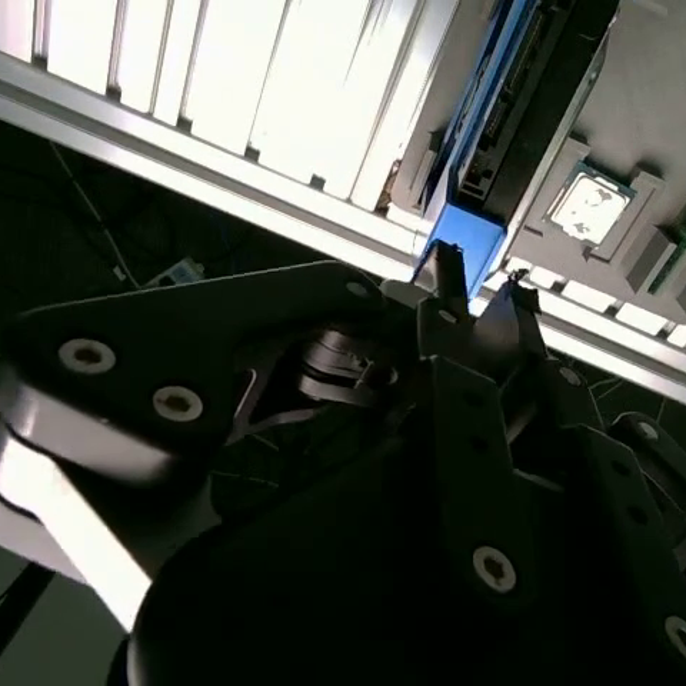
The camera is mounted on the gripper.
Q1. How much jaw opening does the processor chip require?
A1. 0.034 meters

